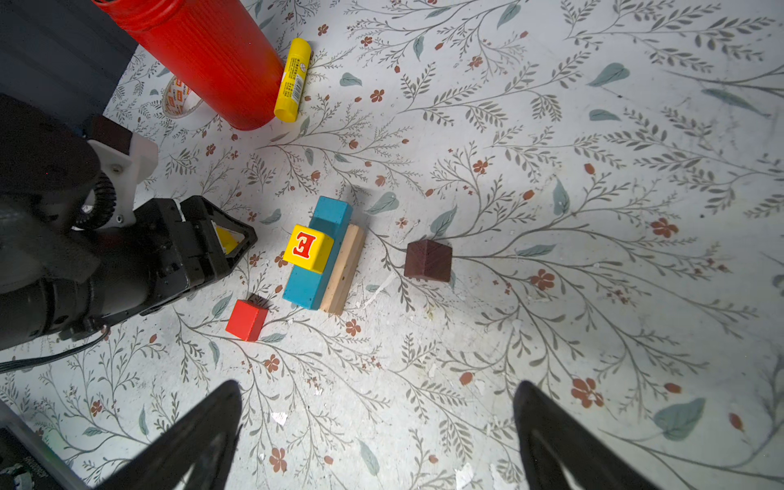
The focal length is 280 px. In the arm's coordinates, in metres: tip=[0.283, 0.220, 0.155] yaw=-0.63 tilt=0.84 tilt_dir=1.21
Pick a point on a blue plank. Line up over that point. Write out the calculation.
Blue plank: pixel (308, 288)
Where the gripper would land: (427, 364)
Error right in the image ~ -0.087 m
Error up in the image ~ 0.057 m
Image right, in the arm's axes = (cos(yaw), sin(yaw)) = (cos(-0.63), sin(-0.63)) = (0.808, -0.589)
Image up, in the arm's axes = (-sin(yaw), cos(yaw)) = (0.589, 0.808)
Move = error right * image right + error up * image up = -0.087 * (0.808, -0.589) + 0.057 * (0.589, 0.808) = (-0.037, 0.097) m
Goal = tip + move = (0.283, 0.220) + (-0.037, 0.097) = (0.246, 0.317) m
Distance to move = sqrt((-0.037)**2 + 0.097**2) = 0.104 m
Lined up already (within 0.02 m)? 0.104 >= 0.02, so no
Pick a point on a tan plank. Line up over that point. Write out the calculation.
Tan plank: pixel (344, 272)
Where the gripper would land: (427, 364)
Error right in the image ~ -0.065 m
Error up in the image ~ 0.072 m
Image right, in the arm's axes = (cos(yaw), sin(yaw)) = (cos(-0.63), sin(-0.63)) = (0.808, -0.589)
Image up, in the arm's axes = (-sin(yaw), cos(yaw)) = (0.589, 0.808)
Move = error right * image right + error up * image up = -0.065 * (0.808, -0.589) + 0.072 * (0.589, 0.808) = (-0.010, 0.096) m
Goal = tip + move = (0.283, 0.220) + (-0.010, 0.096) = (0.273, 0.316) m
Distance to move = sqrt((-0.010)**2 + 0.096**2) = 0.097 m
Lined up already (within 0.02 m)? 0.097 >= 0.02, so no
